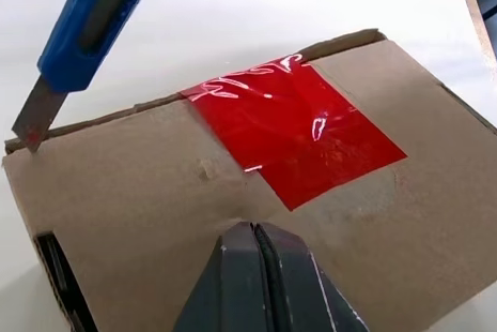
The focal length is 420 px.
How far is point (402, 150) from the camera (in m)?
0.12
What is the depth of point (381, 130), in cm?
12.8
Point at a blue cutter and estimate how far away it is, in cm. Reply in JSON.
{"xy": [91, 17], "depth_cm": 8.2}
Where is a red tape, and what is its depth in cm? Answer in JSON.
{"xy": [299, 130], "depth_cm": 12.6}
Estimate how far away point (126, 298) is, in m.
0.09
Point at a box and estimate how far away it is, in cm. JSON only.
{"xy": [151, 222], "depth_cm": 10.4}
